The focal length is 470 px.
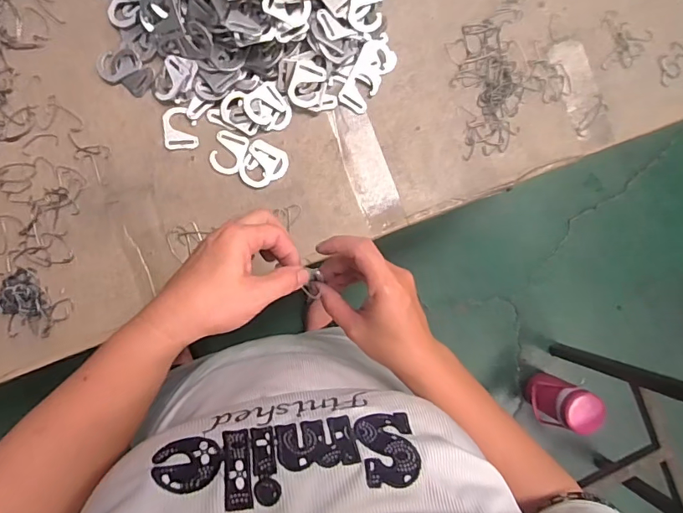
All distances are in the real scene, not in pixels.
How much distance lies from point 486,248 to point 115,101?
1139 millimetres

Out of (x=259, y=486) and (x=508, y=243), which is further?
(x=508, y=243)

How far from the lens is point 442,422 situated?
0.320m

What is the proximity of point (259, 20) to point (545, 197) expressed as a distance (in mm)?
1126

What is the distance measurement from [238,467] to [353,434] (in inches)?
2.83

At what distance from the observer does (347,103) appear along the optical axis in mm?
520

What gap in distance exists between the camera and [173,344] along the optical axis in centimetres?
30.9

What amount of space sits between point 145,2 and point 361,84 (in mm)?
227

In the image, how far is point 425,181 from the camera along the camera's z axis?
0.537 metres

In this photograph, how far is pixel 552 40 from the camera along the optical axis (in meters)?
0.558

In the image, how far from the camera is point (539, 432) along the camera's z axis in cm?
135.8

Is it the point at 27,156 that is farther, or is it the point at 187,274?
the point at 27,156

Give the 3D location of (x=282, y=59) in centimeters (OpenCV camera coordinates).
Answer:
(-6.1, -20.3, 48.8)

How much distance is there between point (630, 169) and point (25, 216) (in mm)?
1517

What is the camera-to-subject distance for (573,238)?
1404 millimetres

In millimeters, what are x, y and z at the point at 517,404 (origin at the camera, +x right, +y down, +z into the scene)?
(506, 424, 1356)

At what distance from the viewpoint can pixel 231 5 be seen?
0.455 metres

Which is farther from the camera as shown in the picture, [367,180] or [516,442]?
[367,180]

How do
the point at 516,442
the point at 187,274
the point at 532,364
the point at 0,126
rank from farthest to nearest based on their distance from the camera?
the point at 532,364, the point at 0,126, the point at 516,442, the point at 187,274

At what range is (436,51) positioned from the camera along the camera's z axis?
53.6cm

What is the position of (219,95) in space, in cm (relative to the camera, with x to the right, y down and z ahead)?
(-12.5, -16.5, 48.7)

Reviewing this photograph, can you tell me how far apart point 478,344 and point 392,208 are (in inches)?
36.04

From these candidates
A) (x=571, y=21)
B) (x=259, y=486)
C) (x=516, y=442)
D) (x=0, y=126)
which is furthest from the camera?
(x=571, y=21)
